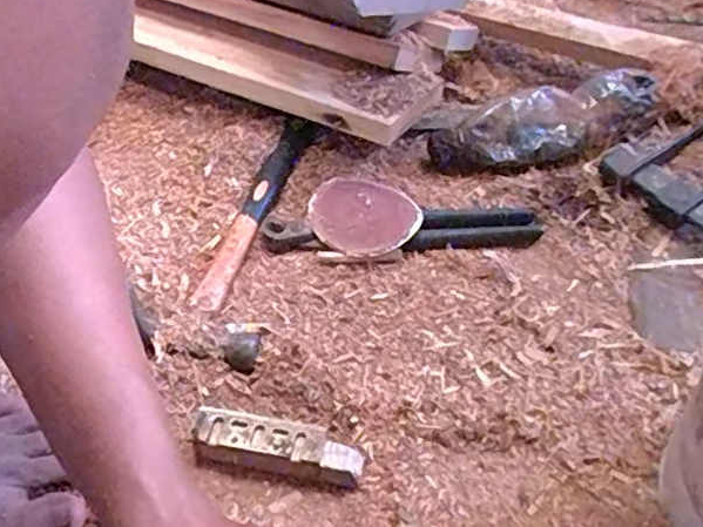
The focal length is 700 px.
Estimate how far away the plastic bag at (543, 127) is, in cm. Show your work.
Edge pixels: (427, 153), (657, 99)
Actual size: about 21.8 cm
Size in pixels = sqrt((657 - 427)^2 + (153 - 99)^2) = 236 px
Depth = focal length * actual size / size in pixels = 700 * 21.8 / 236 = 64.7 cm
